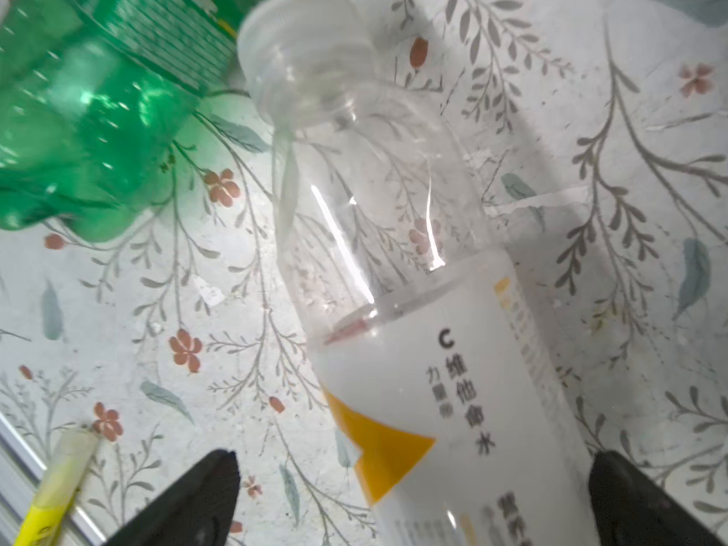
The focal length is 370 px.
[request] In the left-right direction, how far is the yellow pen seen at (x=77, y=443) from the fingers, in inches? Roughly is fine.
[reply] 6in left, approximately.
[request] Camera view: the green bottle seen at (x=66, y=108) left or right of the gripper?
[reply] It's left for the green bottle seen at (x=66, y=108).
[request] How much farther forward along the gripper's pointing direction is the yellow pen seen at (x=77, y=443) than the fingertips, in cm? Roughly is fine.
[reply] About 6cm.
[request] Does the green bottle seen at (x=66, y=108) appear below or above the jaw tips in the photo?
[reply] The green bottle seen at (x=66, y=108) appears above the jaw tips in the photo.
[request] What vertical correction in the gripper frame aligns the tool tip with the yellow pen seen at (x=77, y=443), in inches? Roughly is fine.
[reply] Move the gripper 3in down.
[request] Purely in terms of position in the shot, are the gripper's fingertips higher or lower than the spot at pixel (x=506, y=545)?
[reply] The gripper's fingertips are higher in the shot.
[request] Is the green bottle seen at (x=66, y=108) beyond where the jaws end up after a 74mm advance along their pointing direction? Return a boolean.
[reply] False
